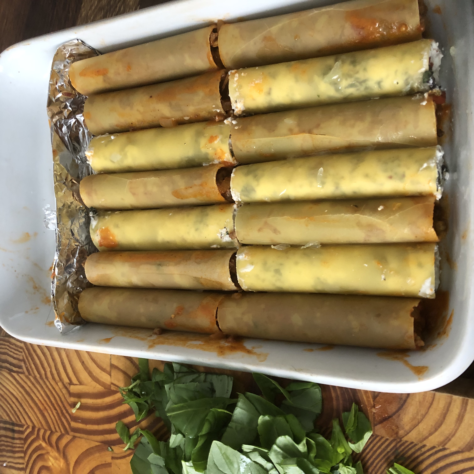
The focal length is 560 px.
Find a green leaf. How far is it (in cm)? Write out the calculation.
Location: (194, 414)
Opposite edges: (172, 423), (233, 400)
Size in pixels = sqrt((233 - 172)^2 + (423 - 400)^2) = 65 px
Real size: about 3.3 cm
Distance = focal length * real size / size in pixels = 560 * 3.3 / 65 = 28.4 cm
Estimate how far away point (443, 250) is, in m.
0.266
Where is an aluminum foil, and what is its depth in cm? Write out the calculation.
Location: (68, 186)
Opposite edges: (68, 41), (68, 328)
Size in pixels = 328 - 41 = 287 px
Real size: about 17.7 cm
Distance = focal length * real size / size in pixels = 560 * 17.7 / 287 = 34.5 cm
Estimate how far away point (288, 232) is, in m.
0.285
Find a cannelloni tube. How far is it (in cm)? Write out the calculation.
Location: (341, 176)
Opposite edges: (230, 185), (441, 169)
Size in pixels = sqrt((441 - 230)^2 + (185 - 169)^2) = 212 px
Real size: about 10.3 cm
Distance = focal length * real size / size in pixels = 560 * 10.3 / 212 = 27.2 cm
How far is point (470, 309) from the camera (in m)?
0.239
